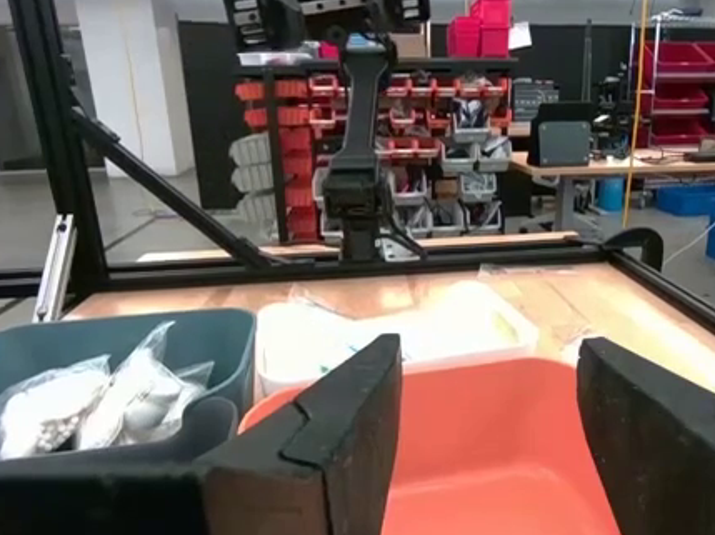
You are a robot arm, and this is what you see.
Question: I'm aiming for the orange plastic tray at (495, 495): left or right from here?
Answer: Right.

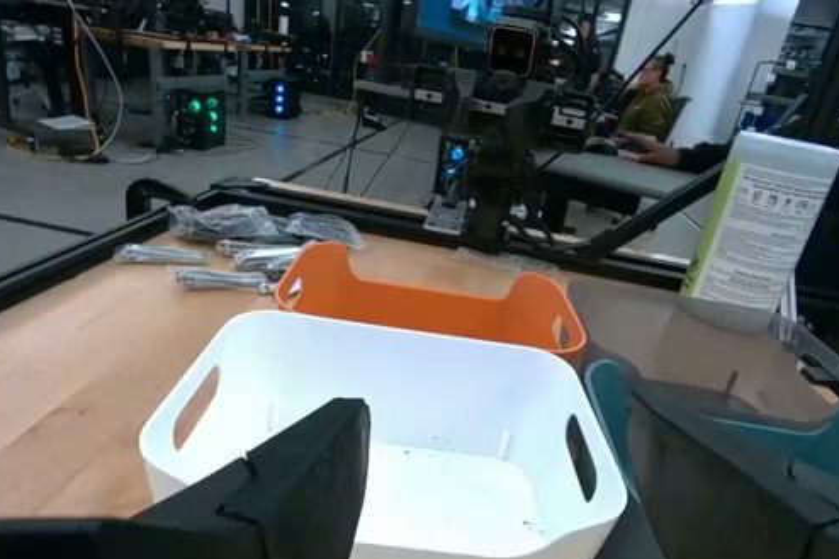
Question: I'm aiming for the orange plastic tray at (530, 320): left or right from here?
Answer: Right.

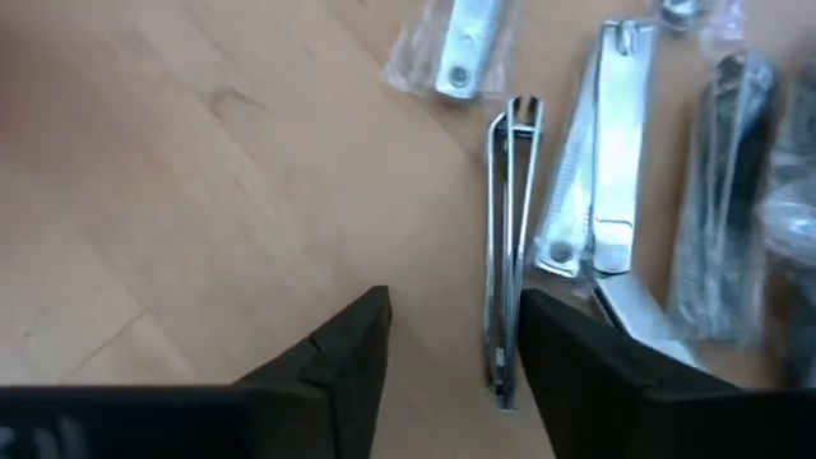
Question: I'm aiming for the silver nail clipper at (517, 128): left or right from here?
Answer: Right.

